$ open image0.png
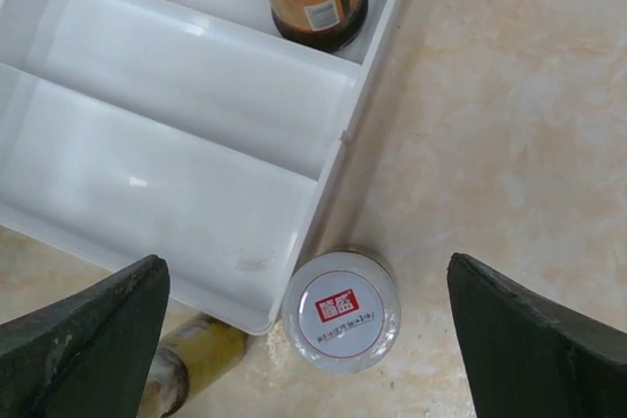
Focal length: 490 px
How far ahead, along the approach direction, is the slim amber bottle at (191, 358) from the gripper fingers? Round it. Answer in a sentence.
The slim amber bottle at (191, 358) is 2cm ahead.

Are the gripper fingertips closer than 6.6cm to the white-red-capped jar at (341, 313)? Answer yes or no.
No

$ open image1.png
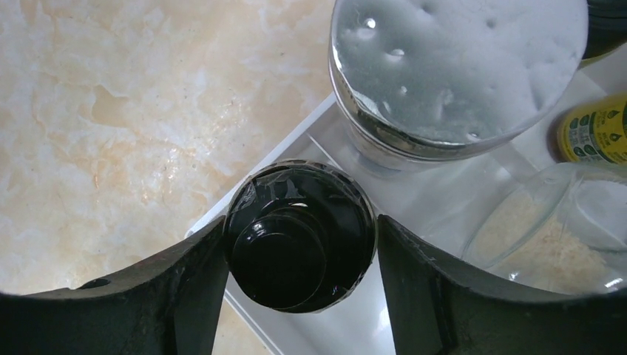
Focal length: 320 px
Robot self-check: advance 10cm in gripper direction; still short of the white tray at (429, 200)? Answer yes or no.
No

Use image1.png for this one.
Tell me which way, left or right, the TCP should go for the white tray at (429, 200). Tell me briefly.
The white tray at (429, 200)? right.

